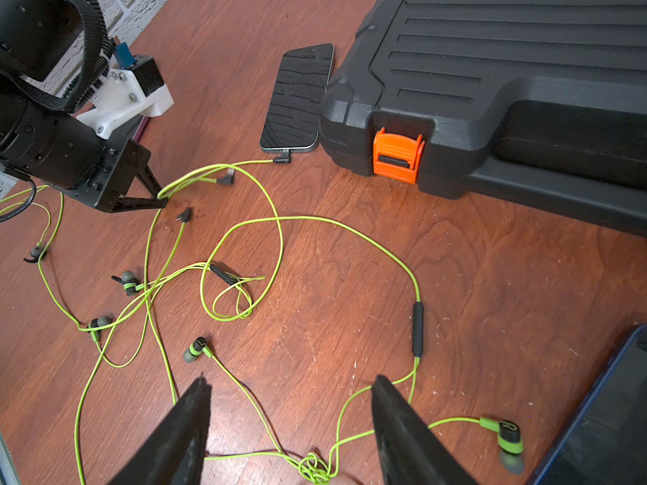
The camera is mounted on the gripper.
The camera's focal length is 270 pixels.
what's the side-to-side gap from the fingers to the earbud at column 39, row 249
13.4 inches left

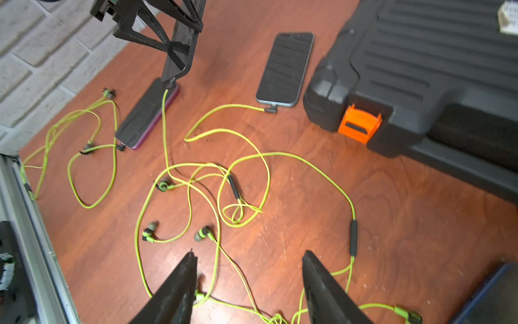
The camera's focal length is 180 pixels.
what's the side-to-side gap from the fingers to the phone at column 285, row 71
2.2 inches right

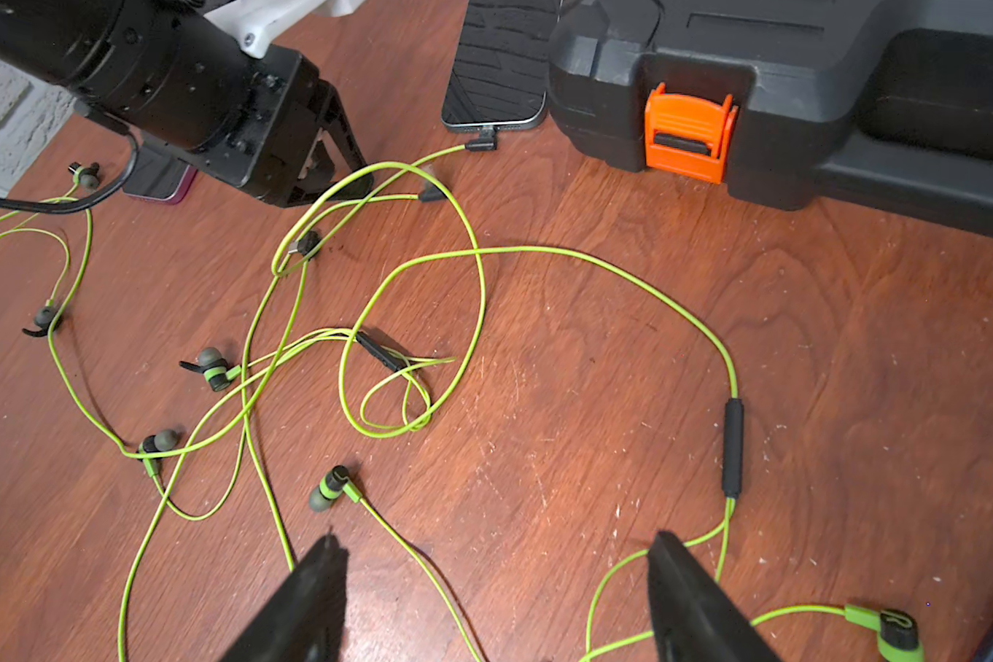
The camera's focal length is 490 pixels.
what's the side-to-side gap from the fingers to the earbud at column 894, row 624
5.1 inches right

